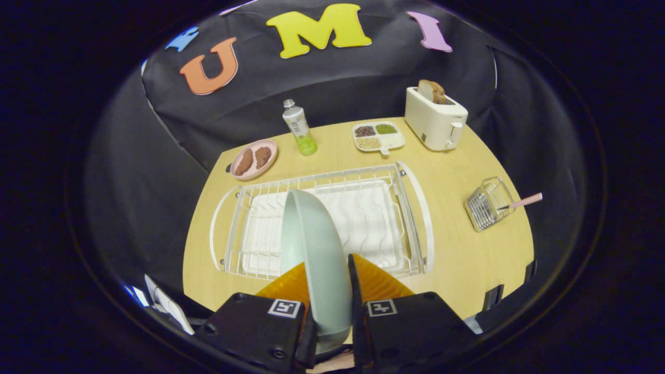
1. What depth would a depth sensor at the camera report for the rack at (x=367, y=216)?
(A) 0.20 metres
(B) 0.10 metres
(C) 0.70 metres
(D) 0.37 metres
D
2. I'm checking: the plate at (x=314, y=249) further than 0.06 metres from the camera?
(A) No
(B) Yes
B
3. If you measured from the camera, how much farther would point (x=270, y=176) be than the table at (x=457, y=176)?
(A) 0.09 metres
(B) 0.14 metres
B
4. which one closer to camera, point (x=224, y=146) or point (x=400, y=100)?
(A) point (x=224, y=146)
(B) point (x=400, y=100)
B
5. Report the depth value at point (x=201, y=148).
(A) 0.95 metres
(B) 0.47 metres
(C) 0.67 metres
C
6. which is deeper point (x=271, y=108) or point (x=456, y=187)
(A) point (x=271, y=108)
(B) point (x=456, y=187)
A
